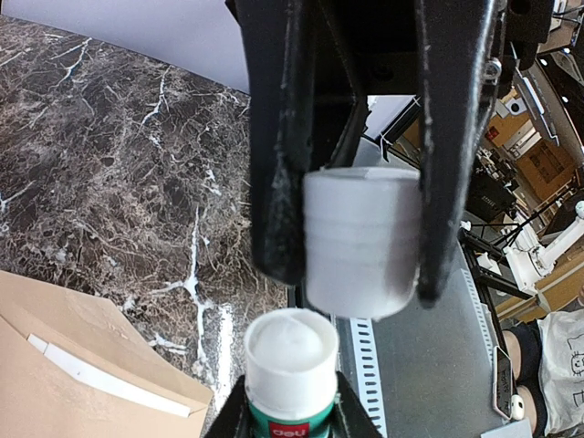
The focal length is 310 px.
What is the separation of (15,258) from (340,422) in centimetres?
29.6

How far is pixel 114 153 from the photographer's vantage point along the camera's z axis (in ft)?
1.106

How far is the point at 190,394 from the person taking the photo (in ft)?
0.749

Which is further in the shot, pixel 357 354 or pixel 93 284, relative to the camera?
pixel 357 354

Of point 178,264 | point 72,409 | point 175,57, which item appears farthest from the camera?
point 175,57

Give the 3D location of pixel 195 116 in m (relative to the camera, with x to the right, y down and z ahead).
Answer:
(-0.138, -0.162, 0.458)

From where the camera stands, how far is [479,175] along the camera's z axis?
286.0 cm

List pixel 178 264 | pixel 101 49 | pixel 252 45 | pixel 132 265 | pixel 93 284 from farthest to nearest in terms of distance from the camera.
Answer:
pixel 101 49
pixel 178 264
pixel 132 265
pixel 93 284
pixel 252 45

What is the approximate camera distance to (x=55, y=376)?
17.7 centimetres

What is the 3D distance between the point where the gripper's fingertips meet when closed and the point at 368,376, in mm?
294

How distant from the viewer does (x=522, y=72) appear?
44.5 cm

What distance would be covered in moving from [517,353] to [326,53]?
37.78 inches

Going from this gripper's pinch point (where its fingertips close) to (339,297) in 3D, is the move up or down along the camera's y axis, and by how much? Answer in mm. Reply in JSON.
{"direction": "up", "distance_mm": 42}

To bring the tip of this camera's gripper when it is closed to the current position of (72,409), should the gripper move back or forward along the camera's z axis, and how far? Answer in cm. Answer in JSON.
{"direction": "forward", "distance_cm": 7.8}

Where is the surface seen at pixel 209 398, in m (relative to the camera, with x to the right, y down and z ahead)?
(-0.064, 0.152, 0.234)

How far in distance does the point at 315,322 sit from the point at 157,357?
0.630ft

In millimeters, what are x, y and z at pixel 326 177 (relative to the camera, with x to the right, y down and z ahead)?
(6, -7, 48)

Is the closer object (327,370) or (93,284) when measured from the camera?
(327,370)

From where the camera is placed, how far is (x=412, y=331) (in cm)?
42.1

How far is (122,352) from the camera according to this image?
21.0 centimetres

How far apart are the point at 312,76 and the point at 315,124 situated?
0.033 metres

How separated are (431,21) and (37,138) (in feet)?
1.337

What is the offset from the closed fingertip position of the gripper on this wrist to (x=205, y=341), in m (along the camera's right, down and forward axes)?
(-0.075, 0.059, 0.179)

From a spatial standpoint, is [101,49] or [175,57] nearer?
[101,49]

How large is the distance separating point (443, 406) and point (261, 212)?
47.8cm

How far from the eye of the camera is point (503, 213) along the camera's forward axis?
3247 millimetres

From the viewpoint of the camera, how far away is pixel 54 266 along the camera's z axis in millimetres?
230
